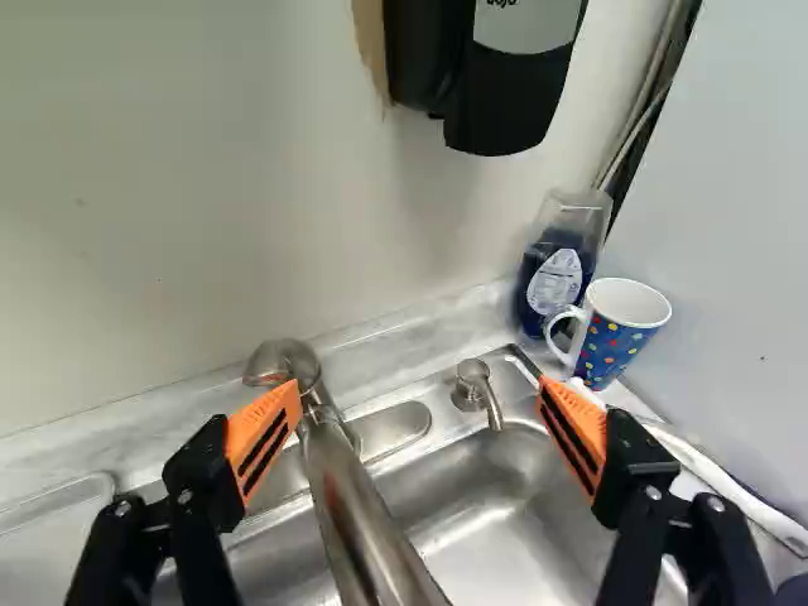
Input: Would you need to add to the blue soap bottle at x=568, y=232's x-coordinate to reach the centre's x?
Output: no
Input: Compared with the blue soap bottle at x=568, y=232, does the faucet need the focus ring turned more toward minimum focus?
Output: yes
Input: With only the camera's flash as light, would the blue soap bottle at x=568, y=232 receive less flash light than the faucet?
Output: yes
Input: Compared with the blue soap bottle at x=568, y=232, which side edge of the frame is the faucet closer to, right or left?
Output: left
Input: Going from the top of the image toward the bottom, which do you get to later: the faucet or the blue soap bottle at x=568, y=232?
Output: the faucet
